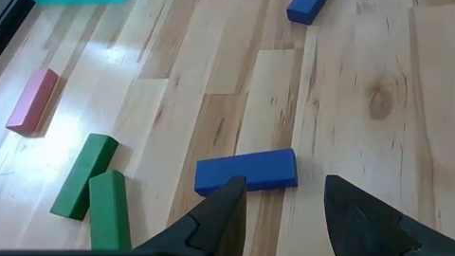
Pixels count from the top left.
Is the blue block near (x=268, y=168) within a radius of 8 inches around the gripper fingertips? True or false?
True
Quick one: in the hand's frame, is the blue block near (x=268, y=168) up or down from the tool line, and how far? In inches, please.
Down: 1.6 inches
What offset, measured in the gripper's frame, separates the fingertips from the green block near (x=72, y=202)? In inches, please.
Left: 6.4 inches; down: 3.1 inches; forward: 4.6 inches
